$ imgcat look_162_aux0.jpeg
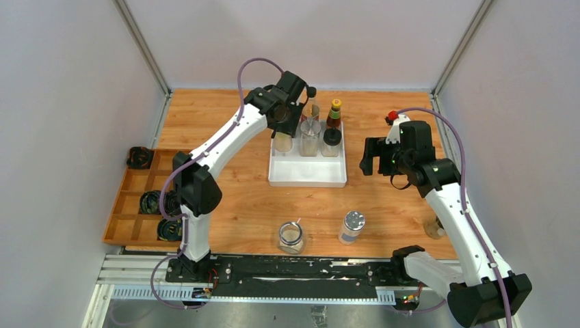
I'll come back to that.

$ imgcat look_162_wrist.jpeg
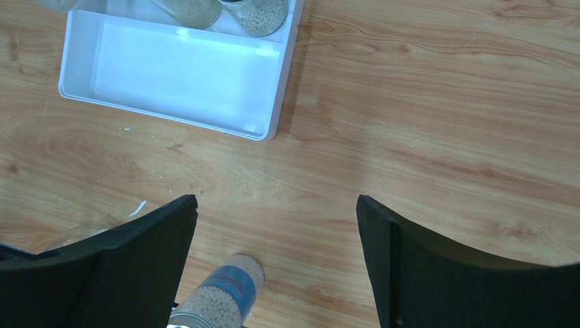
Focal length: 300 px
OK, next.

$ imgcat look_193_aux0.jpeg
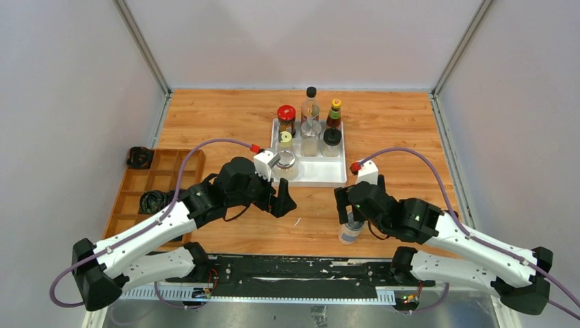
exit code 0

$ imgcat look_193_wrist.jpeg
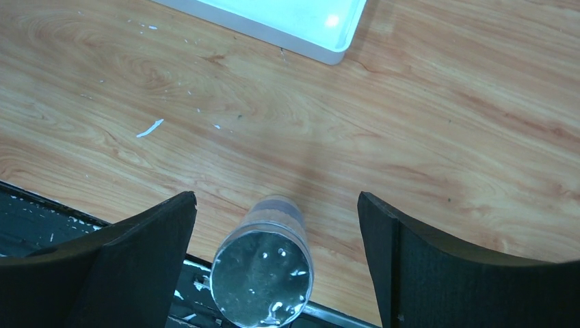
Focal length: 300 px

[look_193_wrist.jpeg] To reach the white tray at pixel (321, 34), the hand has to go right.
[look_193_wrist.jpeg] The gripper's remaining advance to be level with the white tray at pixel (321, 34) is 21.4 cm.
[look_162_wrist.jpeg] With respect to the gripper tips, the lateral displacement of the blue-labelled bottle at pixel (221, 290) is 5.6 cm to the left.
